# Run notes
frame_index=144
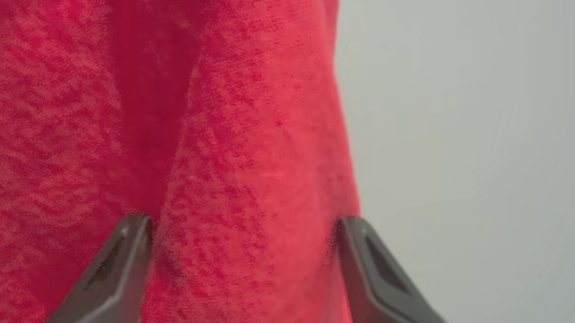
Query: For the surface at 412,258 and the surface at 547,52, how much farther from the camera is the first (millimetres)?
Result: 146 millimetres
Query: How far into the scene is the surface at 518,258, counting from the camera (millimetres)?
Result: 590 millimetres
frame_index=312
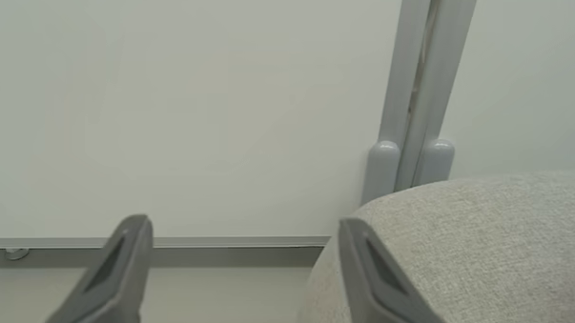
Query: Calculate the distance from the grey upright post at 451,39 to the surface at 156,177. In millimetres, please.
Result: 392 millimetres
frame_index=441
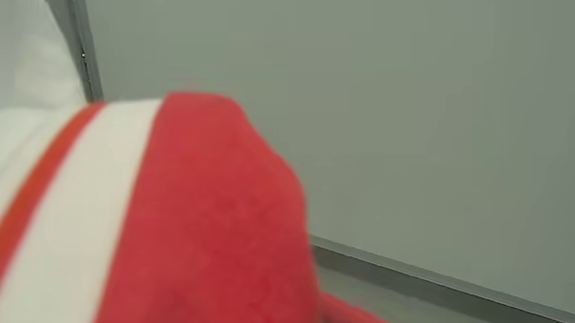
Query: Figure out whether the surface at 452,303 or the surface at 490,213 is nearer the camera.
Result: the surface at 490,213
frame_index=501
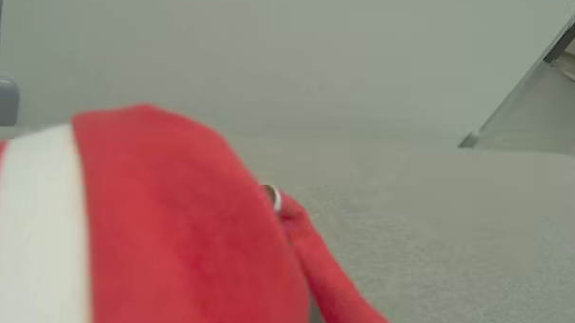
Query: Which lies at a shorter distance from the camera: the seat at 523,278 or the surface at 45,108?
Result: the seat at 523,278
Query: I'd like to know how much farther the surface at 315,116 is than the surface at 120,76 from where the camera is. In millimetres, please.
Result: 227 millimetres
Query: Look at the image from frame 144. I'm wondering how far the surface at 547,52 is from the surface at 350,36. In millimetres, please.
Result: 216 millimetres
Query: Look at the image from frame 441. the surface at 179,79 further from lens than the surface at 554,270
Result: yes
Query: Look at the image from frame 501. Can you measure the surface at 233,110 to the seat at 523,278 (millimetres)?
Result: 461 millimetres
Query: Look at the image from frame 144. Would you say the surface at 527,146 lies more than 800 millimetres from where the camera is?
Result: no
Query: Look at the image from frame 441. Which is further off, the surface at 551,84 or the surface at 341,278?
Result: the surface at 341,278
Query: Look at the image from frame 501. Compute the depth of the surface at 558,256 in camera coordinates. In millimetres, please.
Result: 425 millimetres
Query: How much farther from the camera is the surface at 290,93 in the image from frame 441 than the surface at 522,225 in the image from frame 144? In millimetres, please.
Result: 101 millimetres
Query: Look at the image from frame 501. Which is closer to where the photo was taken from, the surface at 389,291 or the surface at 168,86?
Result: the surface at 389,291
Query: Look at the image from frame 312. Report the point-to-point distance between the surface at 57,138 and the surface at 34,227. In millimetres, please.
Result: 160 millimetres
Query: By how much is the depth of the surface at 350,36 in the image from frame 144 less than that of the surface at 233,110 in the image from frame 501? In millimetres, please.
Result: 96 millimetres
